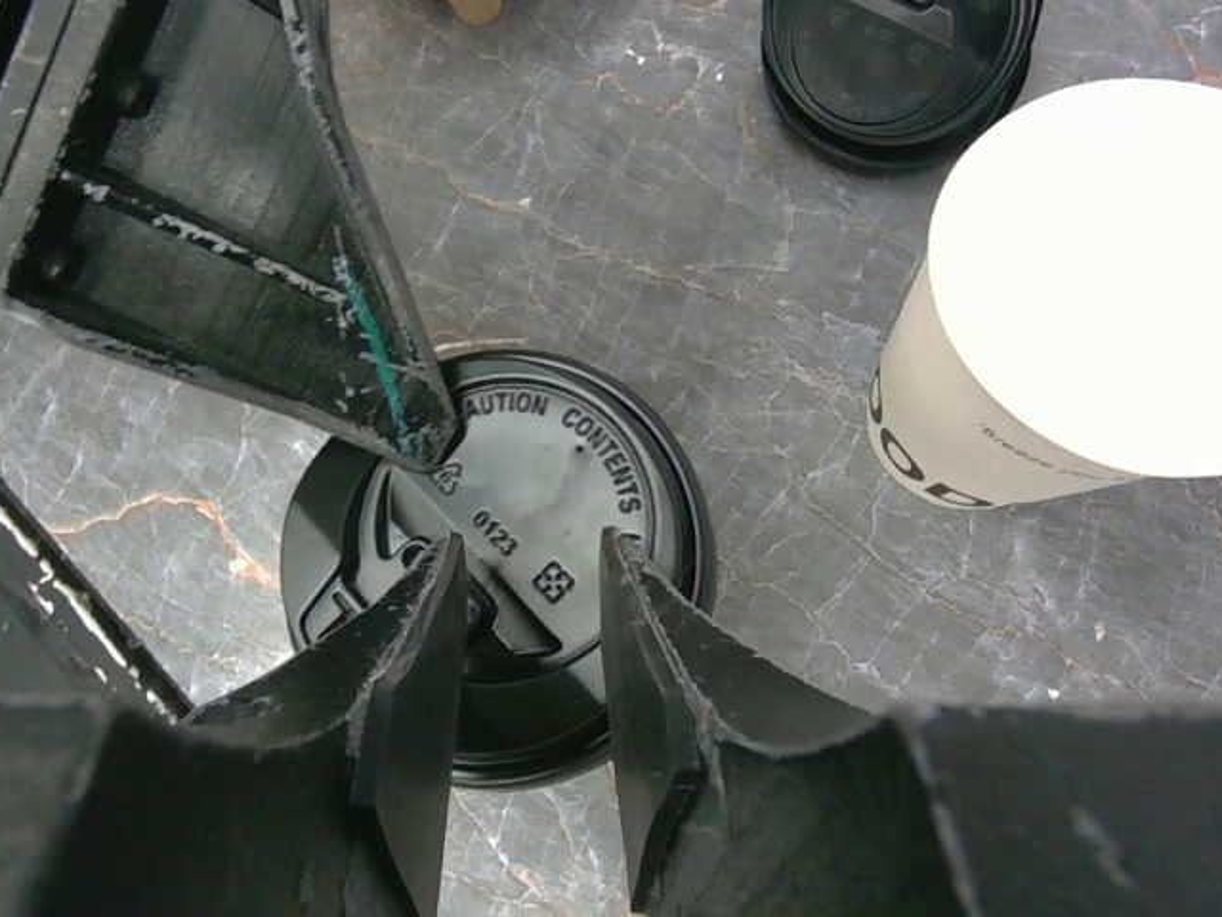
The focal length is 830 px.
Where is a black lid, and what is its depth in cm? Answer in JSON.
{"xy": [896, 75], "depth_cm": 29.6}
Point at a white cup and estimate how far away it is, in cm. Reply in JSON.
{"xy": [1119, 342], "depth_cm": 16.5}
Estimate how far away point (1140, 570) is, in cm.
25.6
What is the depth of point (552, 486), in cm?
16.2
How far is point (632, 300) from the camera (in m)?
0.299
